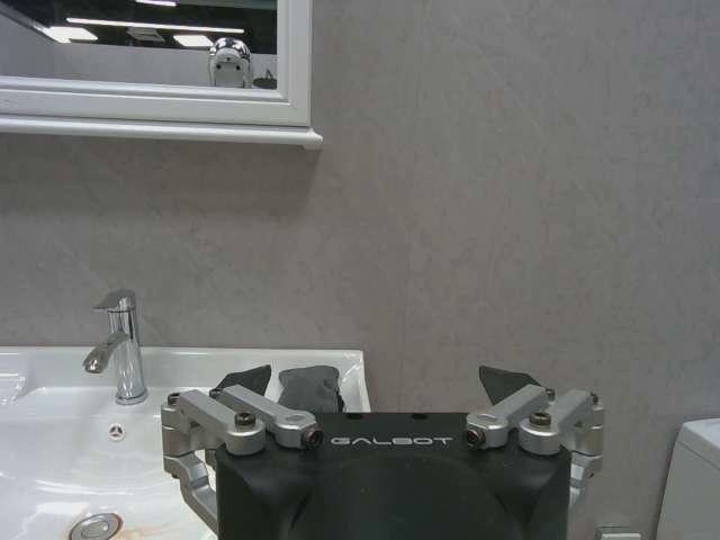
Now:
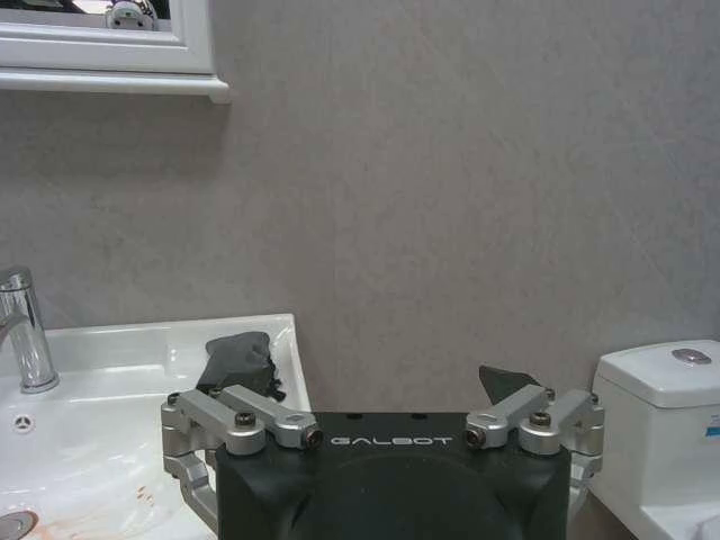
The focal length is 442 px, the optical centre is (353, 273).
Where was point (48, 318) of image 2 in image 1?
[144, 337]
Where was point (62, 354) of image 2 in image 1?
[152, 371]
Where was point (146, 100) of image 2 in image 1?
[246, 146]
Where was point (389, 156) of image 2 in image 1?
[468, 204]
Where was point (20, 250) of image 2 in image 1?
[127, 274]
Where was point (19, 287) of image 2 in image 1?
[125, 309]
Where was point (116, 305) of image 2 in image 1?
[202, 329]
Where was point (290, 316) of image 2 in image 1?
[360, 353]
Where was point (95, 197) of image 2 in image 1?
[193, 230]
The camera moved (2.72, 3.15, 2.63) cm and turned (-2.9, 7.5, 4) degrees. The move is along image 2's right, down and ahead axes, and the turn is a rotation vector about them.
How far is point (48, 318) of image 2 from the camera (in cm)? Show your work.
Same point in image 1: (144, 337)
Lens distortion: small
Without the rotation = (144, 337) rotated by (2.9, -7.5, -4) degrees = (75, 336)
Shift in x = 75 − 48 = 27 px
Pixels from centre = 75 − 353 = -278 px
Depth = (focal length × move right − pixels from centre × move ahead) ÷ shift = (442 × 2.72 − (-278) × 2.63) ÷ 27 = (1202.24 − (-731.14)) ÷ 27 = 1933.38 ÷ 27 = 71.6 cm
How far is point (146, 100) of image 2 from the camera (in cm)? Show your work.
Same point in image 1: (246, 146)
Lens distortion: small
Without the rotation = (246, 146) rotated by (2.9, -7.5, -4) degrees = (170, 126)
Shift in y = 126 − 100 = 26 px
Pixels from centre = 126 − 273 = -147 px
Depth = (focal length × move down − pixels from centre × move ahead) ÷ shift = (442 × 3.15 − (-147) × 2.63) ÷ 26 = (1392.3 − (-386.61)) ÷ 26 = 1778.91 ÷ 26 = 68.4 cm
